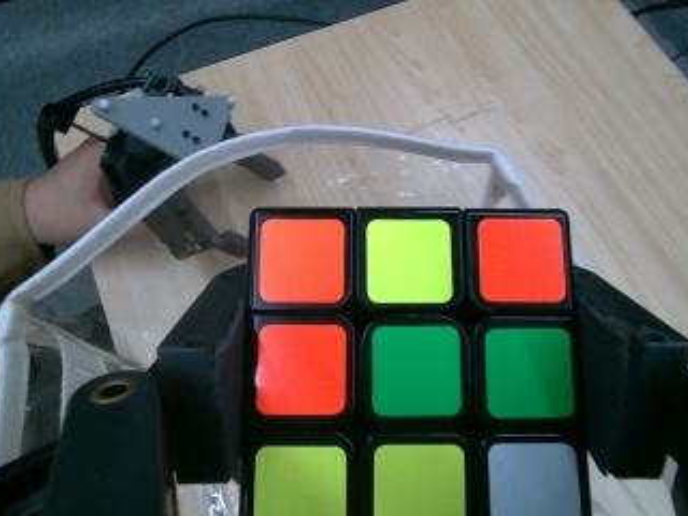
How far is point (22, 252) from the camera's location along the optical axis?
1.177 ft

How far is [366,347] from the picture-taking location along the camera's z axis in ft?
0.256

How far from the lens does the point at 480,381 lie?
0.076m

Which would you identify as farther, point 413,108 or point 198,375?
point 413,108

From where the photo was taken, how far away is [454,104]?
17.96 inches

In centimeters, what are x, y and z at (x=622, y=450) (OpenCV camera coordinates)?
(4.1, 2.8, 6.7)

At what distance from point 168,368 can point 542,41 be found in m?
0.540

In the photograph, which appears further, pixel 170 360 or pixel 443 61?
pixel 443 61

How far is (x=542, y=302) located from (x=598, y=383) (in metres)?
0.015

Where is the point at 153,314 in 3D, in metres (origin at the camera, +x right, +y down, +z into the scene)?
(-0.154, 0.046, 0.384)

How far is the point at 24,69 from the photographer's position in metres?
1.231

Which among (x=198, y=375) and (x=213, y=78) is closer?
(x=198, y=375)

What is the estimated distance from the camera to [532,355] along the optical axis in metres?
0.077

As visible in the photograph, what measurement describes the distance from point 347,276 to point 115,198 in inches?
12.27

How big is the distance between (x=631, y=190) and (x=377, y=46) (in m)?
0.286

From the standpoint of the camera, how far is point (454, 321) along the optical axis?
0.257 ft

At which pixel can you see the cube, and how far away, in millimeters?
[411, 355], 77 millimeters

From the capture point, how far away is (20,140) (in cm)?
115.7
